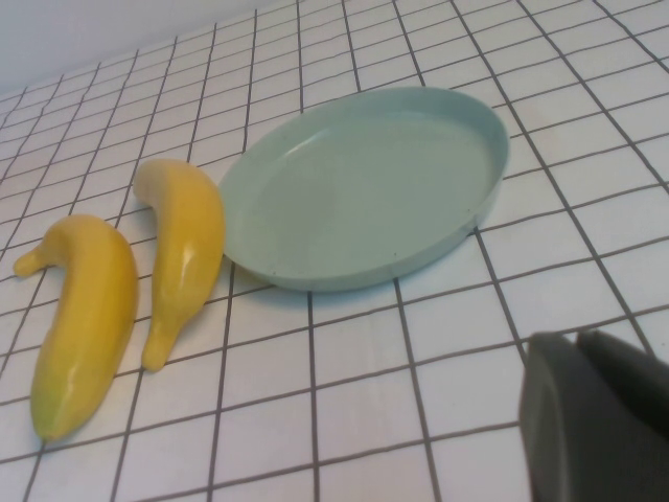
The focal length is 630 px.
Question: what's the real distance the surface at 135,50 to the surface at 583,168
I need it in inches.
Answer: The estimated distance from the surface at 583,168 to the surface at 135,50 is 24.3 inches.

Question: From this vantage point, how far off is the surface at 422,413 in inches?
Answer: Looking through the camera, the surface at 422,413 is about 11.1 inches away.

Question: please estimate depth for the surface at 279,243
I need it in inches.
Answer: Judging by eye, the surface at 279,243 is 15.9 inches from the camera.

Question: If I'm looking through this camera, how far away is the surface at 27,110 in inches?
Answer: Along the camera's viewing axis, the surface at 27,110 is 29.6 inches out.

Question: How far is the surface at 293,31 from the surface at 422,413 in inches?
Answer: The surface at 422,413 lies at a distance from the surface at 293,31 of about 20.5 inches.

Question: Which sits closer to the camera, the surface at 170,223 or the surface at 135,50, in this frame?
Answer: When the surface at 170,223 and the surface at 135,50 are compared by distance to the camera, the closer is the surface at 170,223.

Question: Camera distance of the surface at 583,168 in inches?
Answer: Judging by eye, the surface at 583,168 is 14.8 inches from the camera.

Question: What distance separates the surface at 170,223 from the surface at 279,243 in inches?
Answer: The distance of the surface at 170,223 from the surface at 279,243 is about 2.8 inches.

